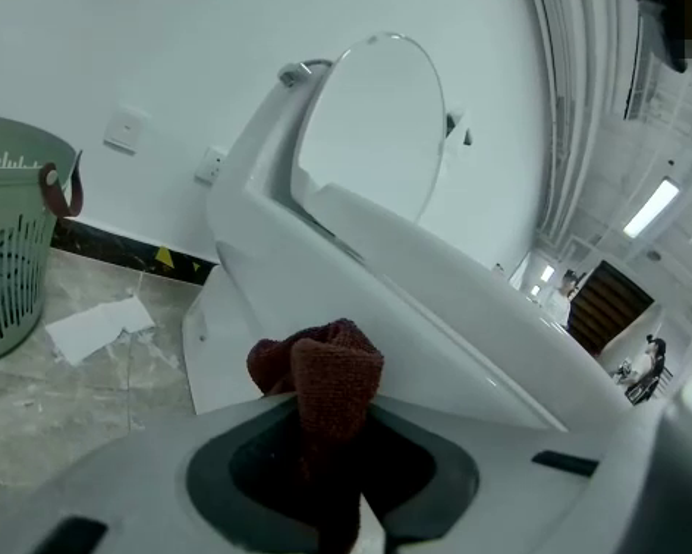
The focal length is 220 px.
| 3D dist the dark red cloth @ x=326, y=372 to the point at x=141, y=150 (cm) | 66.2 |
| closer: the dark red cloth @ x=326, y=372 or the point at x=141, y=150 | dark red cloth @ x=326, y=372 |
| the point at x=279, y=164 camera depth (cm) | 25.9 |
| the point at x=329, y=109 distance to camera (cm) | 26.2 |
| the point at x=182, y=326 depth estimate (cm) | 46.3 |
